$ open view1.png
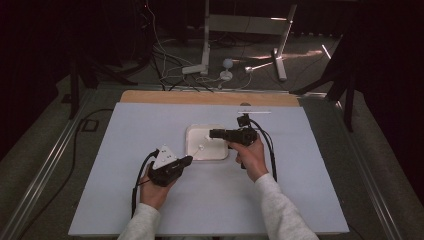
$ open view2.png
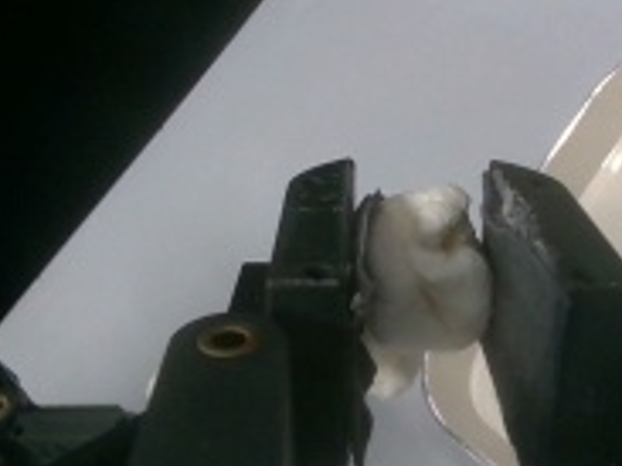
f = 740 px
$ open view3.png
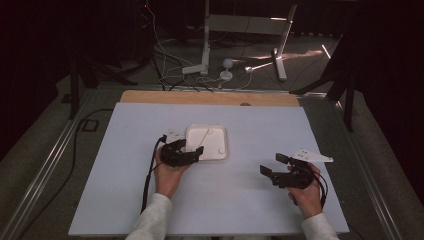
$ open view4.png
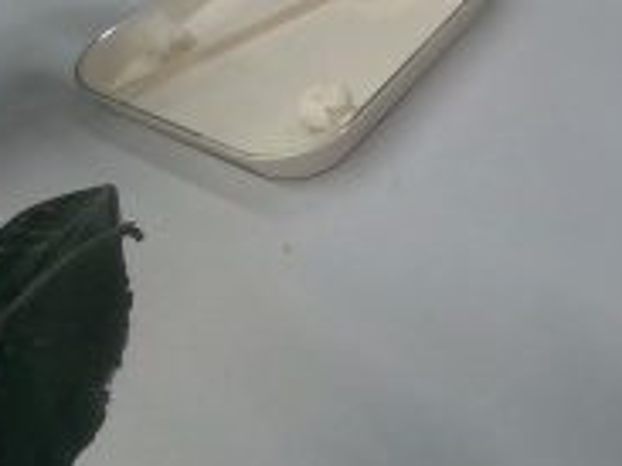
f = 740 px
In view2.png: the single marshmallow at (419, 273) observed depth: 3.7 in
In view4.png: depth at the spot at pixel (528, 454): 7.3 in
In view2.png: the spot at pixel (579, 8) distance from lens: 11.8 in
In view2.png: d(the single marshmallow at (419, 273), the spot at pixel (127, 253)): 14.4 in
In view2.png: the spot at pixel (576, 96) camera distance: 10.9 in
